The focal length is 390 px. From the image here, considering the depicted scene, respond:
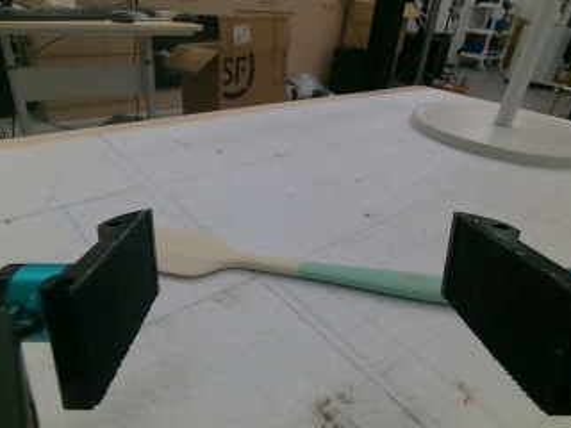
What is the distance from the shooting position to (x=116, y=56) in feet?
7.368

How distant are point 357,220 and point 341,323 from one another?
101 mm

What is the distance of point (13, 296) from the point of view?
7.4cm

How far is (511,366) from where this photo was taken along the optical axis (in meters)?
0.083

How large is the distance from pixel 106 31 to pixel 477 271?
153.9 cm

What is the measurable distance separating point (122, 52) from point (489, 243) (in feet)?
8.359

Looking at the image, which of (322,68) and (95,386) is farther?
(322,68)

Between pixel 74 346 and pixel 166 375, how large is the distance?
91mm

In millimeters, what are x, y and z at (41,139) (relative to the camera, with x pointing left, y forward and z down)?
(226, 345, -69)

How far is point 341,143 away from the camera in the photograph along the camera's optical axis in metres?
0.406

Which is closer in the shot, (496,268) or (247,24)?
(496,268)

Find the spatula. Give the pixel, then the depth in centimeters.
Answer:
(277, 266), 21.3 centimeters

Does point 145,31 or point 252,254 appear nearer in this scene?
point 252,254

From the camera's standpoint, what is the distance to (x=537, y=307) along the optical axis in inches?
2.94

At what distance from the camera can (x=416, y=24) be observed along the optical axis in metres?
3.659

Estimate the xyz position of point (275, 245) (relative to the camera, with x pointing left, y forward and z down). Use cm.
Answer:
(0.6, 23.4, 1.9)

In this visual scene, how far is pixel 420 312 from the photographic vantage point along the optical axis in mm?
195

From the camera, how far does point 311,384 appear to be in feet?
0.501
